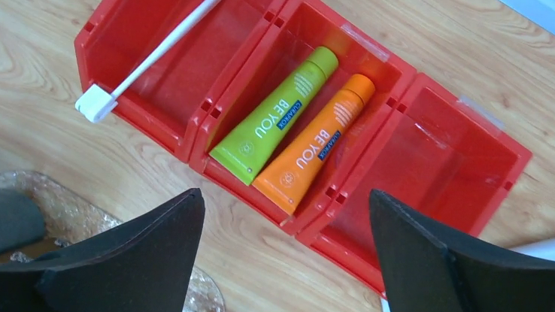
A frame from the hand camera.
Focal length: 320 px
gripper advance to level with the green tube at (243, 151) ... 11 cm
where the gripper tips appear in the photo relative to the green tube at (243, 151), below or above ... below
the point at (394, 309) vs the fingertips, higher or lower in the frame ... lower
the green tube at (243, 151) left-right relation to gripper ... left
